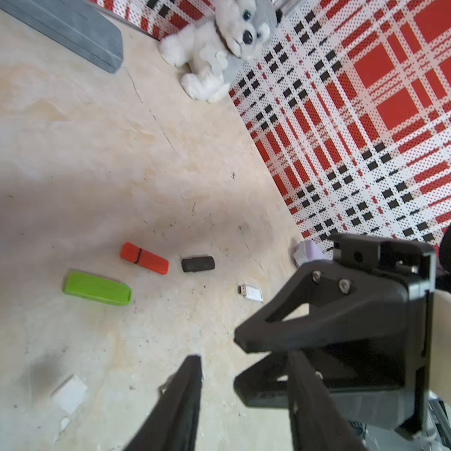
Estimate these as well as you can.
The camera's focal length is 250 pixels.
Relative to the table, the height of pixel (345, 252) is 8.4 in.
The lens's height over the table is 10.1 in.
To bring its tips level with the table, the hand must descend 7.3 in.
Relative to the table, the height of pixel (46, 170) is 0.0 in.
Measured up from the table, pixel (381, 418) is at 8.0 in.
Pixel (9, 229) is 0.0 in above the table.
